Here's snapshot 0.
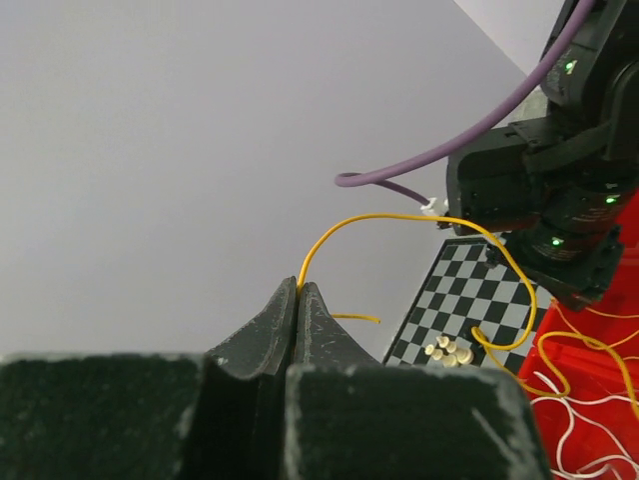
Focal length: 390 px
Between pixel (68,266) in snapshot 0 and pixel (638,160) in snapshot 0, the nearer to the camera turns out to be pixel (638,160) in snapshot 0.
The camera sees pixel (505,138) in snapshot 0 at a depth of 260 mm.
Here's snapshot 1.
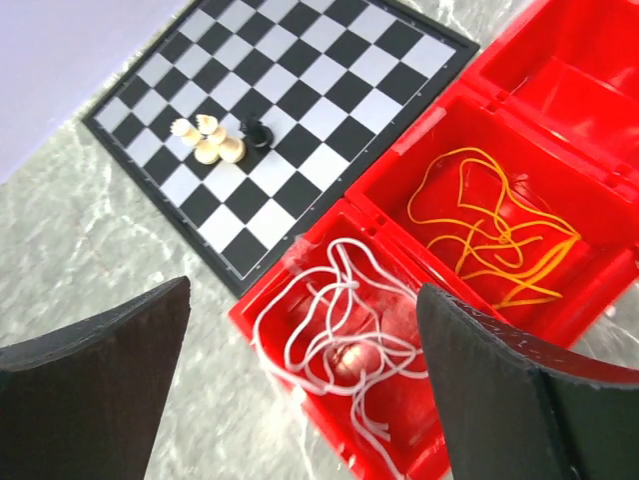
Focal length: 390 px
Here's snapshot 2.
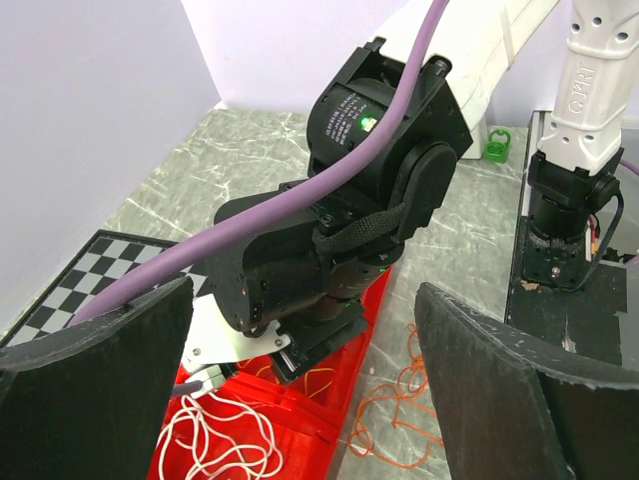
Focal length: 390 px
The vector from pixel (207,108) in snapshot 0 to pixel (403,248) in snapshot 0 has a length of 474 mm.
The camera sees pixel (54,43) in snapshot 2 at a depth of 607 mm.
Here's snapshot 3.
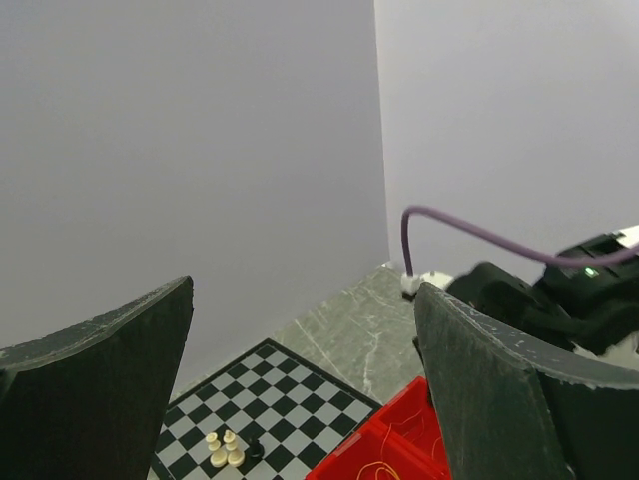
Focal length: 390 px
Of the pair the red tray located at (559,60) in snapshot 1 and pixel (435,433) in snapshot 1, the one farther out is the red tray located at (559,60) in snapshot 1.
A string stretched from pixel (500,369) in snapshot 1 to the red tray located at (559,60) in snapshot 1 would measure 365 mm.
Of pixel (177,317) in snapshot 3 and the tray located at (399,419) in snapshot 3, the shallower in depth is pixel (177,317) in snapshot 3.
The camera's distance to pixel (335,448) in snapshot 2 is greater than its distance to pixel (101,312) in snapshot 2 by 307 mm.
